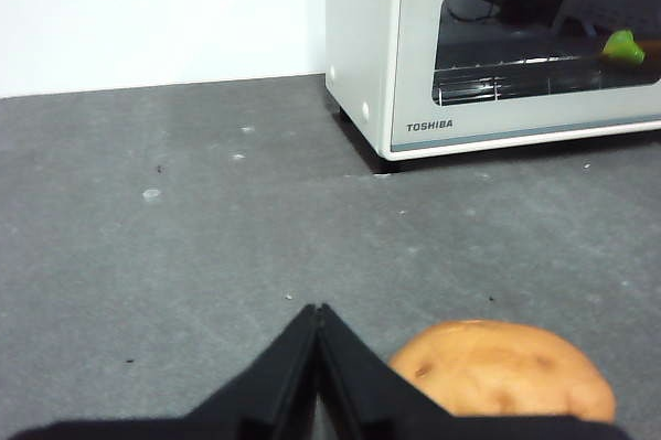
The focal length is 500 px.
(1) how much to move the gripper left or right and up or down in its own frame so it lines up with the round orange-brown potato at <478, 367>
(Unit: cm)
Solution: It's 6.2 cm right and 5.2 cm down.
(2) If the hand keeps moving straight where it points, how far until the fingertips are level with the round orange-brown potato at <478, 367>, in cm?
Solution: Around 5.9 cm to go.
